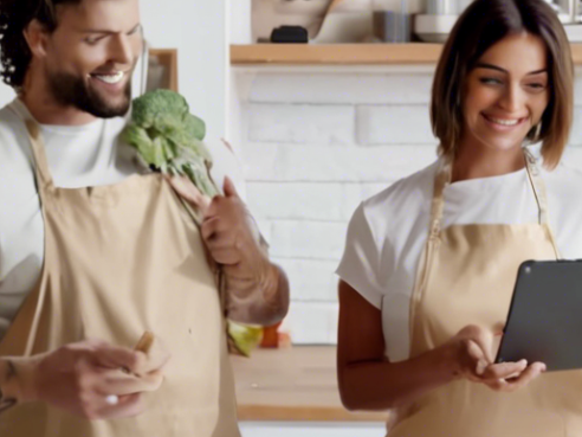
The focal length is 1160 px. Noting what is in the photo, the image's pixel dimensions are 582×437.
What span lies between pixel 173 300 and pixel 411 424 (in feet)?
1.38

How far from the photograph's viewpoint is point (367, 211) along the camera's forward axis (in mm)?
1851

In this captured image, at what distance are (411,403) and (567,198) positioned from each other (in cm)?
41

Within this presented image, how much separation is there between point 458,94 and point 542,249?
273 millimetres

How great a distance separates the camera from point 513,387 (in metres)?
1.66

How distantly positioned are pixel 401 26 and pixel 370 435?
1.02 metres

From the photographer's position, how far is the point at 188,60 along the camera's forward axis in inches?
100

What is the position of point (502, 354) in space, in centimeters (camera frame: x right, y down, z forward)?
(30, 19, 164)

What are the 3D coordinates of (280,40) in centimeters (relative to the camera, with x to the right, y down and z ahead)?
(-2, -43, 282)

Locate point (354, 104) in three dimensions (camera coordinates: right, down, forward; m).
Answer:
(0.17, -0.30, 3.06)

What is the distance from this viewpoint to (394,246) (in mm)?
1820

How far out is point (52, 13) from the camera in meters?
1.66

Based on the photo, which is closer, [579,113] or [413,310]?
[413,310]

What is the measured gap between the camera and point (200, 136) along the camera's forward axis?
6.13 feet

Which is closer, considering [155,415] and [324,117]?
[155,415]

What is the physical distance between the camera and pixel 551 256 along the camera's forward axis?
1.79 meters

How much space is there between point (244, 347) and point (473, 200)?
3.51ft

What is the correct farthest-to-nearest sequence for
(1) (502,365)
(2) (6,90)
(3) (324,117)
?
(3) (324,117), (2) (6,90), (1) (502,365)

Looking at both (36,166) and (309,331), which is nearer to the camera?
(36,166)

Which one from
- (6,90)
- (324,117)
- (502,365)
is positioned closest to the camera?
(502,365)

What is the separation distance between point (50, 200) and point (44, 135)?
10cm

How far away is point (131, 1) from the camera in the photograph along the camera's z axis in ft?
5.53

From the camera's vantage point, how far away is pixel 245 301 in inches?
70.4
